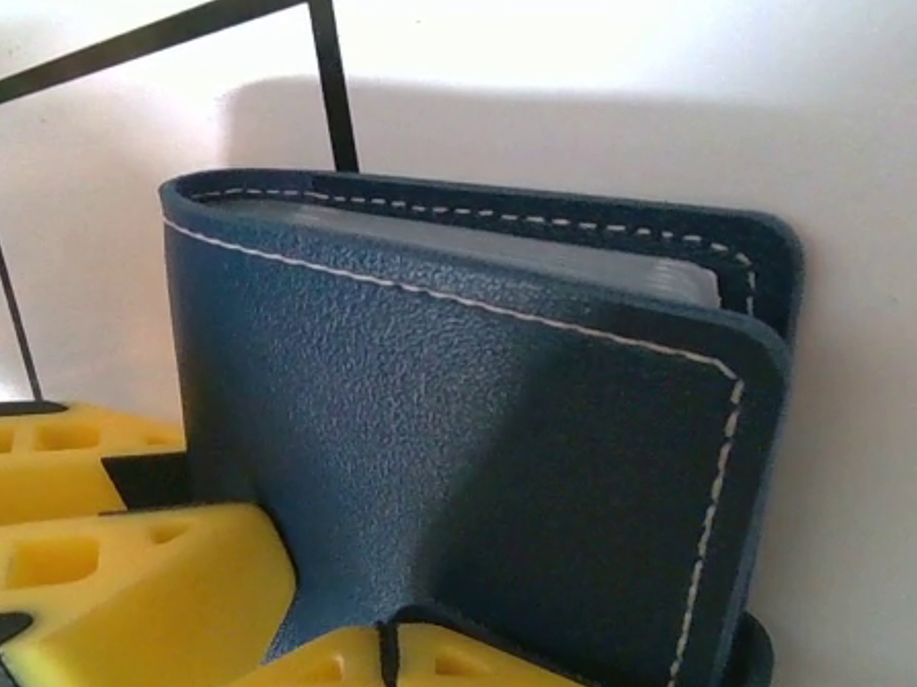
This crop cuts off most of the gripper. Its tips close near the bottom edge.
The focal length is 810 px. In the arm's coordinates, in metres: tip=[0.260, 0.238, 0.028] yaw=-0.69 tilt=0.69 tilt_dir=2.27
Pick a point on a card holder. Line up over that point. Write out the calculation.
Card holder: pixel (507, 446)
Where the gripper would land: (493, 584)
Offset right in the image ≈ 0.011 m
Offset up in the image ≈ 0.030 m
Image right, in the arm's axes = (cos(yaw), sin(yaw)) = (cos(-0.69), sin(-0.69)) = (0.771, -0.637)
Image up, in the arm's axes = (-sin(yaw), cos(yaw)) = (0.637, 0.771)
Move = offset right · image right + offset up · image up = 0.011 · (0.771, -0.637) + 0.030 · (0.637, 0.771) = (0.028, 0.016) m
Goal = tip + move = (0.260, 0.238) + (0.028, 0.016) = (0.288, 0.254) m
Length of the move = √(0.028² + 0.016²) = 0.032 m
Lined up already (within 0.02 m)? 0.032 ≥ 0.02, so no
